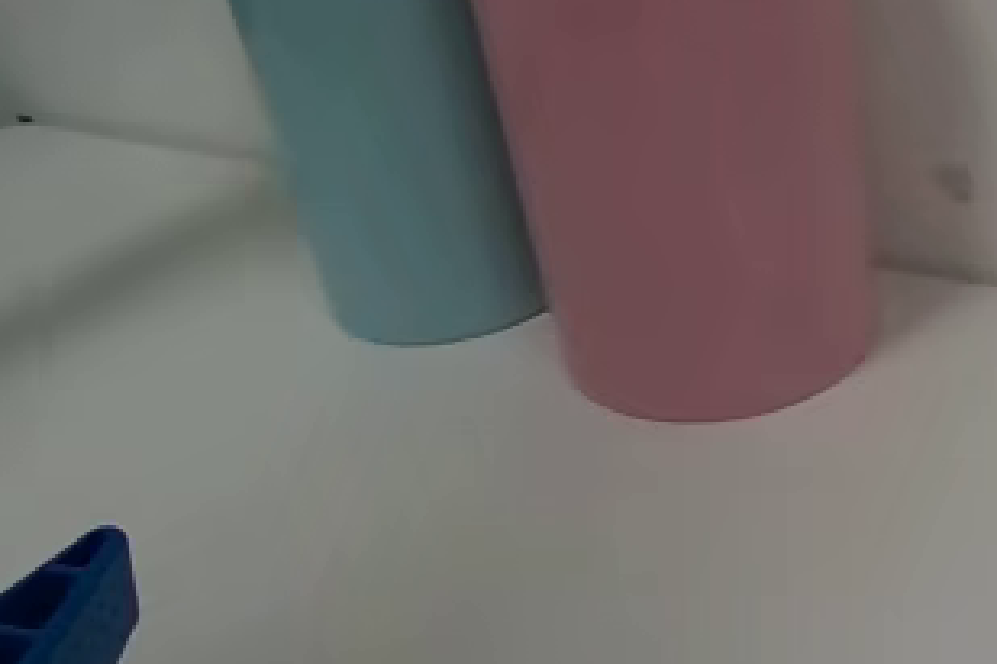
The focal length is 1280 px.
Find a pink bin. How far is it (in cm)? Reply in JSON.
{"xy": [672, 72], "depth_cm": 46.0}
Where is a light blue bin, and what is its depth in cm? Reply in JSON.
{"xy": [356, 24], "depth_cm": 55.3}
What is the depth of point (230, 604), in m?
0.482
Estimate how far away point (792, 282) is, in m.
0.517
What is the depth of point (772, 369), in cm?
53.0
